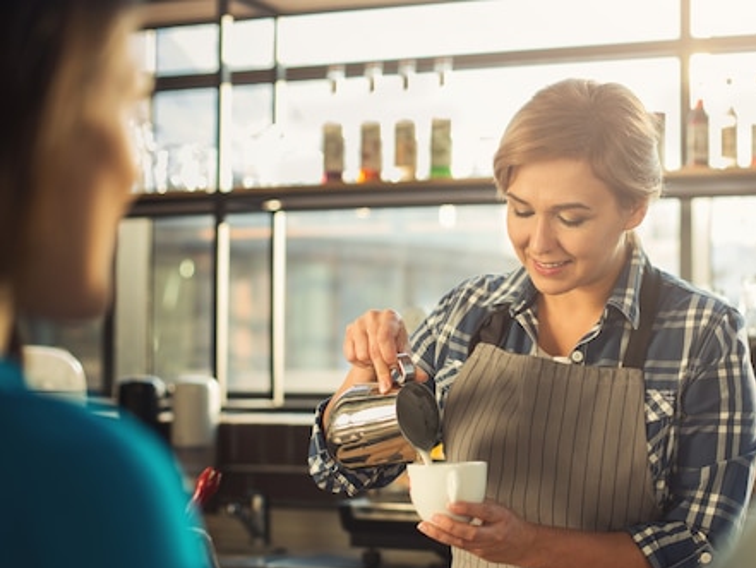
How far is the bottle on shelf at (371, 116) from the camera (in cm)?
423.8
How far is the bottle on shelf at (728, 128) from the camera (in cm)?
391.8
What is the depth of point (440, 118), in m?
4.152
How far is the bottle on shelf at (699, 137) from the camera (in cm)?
390.0
